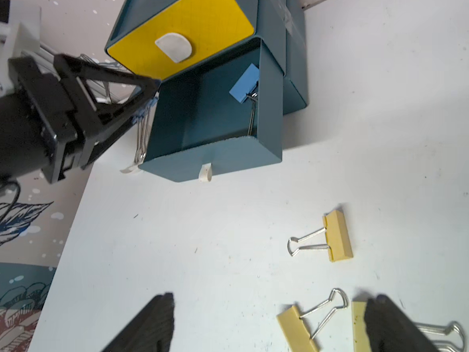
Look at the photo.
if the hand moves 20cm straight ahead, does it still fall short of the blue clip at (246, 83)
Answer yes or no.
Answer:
yes
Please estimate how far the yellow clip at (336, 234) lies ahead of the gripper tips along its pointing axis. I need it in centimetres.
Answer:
18.3cm from the fingertips.
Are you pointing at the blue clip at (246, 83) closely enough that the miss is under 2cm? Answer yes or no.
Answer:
no
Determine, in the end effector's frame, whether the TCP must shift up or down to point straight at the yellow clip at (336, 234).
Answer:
The gripper should go down.
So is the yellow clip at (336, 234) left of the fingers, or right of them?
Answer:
Pretty sure it's right.
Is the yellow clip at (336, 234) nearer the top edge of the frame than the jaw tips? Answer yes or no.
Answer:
Yes.
